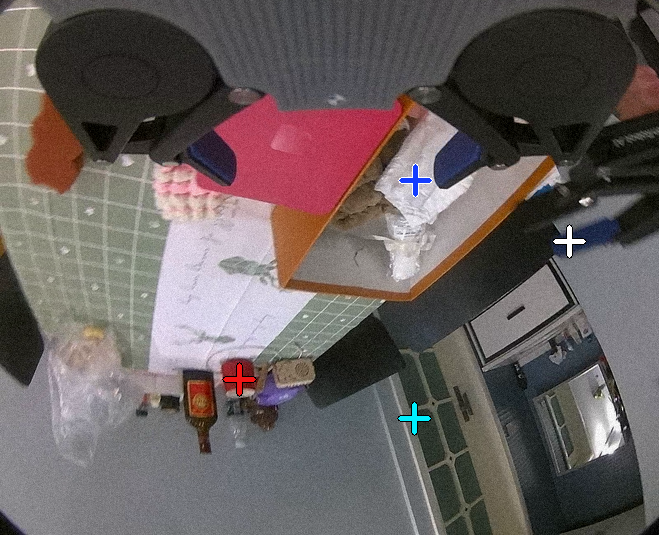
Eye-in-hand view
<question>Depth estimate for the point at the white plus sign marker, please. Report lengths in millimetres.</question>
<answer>187 mm</answer>
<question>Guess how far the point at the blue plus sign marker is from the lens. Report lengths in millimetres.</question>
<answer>318 mm</answer>
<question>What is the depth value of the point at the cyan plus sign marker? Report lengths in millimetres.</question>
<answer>1439 mm</answer>
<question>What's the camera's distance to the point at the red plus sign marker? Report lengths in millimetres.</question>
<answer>735 mm</answer>
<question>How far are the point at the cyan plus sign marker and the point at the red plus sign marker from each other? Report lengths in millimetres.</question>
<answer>1109 mm</answer>
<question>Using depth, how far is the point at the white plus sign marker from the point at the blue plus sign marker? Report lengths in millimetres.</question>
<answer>176 mm</answer>
